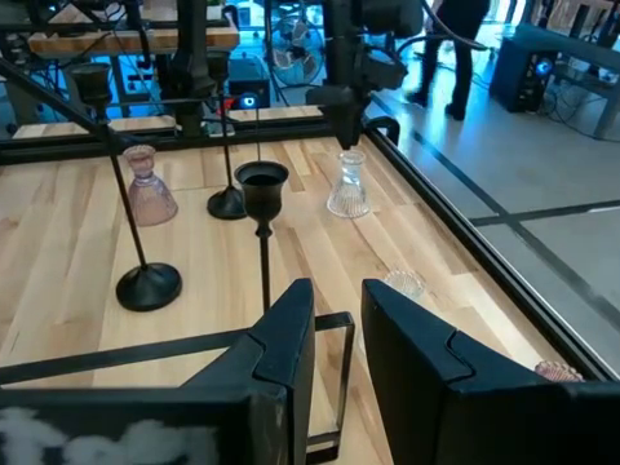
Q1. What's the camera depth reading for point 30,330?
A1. 46.3 cm

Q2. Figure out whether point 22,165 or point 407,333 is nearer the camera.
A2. point 407,333

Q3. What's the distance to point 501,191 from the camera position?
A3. 252.2 cm

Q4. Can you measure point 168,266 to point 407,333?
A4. 42.6 cm

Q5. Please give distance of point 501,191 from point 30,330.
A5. 254.1 cm

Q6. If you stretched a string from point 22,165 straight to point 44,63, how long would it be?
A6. 122.0 cm

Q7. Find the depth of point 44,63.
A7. 169.7 cm

